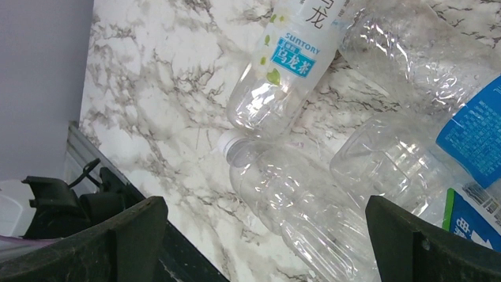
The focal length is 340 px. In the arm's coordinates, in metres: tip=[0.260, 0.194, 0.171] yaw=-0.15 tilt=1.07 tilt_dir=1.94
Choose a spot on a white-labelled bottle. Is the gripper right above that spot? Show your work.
White-labelled bottle: pixel (302, 38)
Where the gripper would land: (367, 186)
Offset right in the image ≈ -0.056 m
Offset up in the image ≈ 0.109 m
Image right, in the arm's axes = (cos(yaw), sin(yaw)) = (cos(-0.15), sin(-0.15)) = (0.989, -0.149)
Image up, in the arm's axes = (-sin(yaw), cos(yaw)) = (0.149, 0.989)
Move = offset right × image right + offset up × image up = -0.056 × (0.989, -0.149) + 0.109 × (0.149, 0.989) = (-0.039, 0.116) m
Goal = tip + move = (0.260, 0.194) + (-0.039, 0.116) = (0.221, 0.310) m
Length of the move = √((-0.039)² + 0.116²) = 0.122 m
Lined up (within 0.02 m)? 0.122 ≥ 0.02, so no
